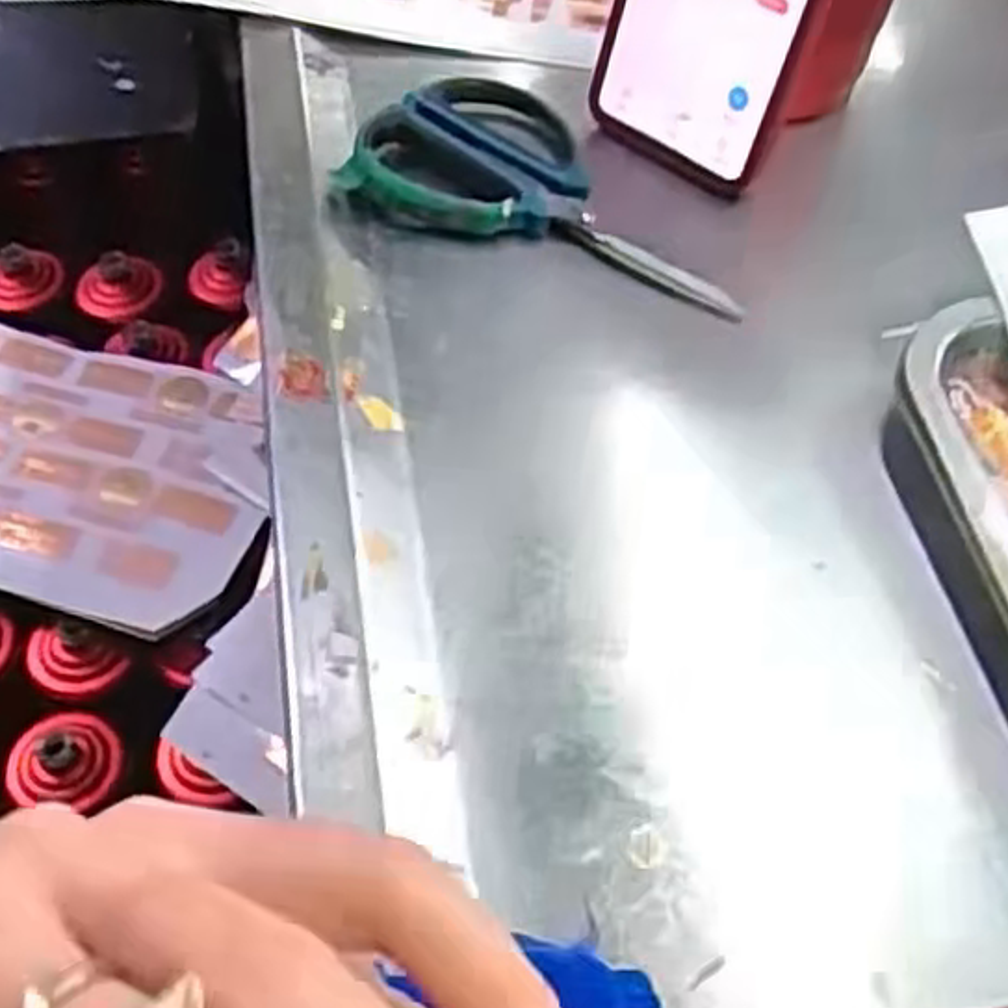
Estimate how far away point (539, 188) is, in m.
0.48
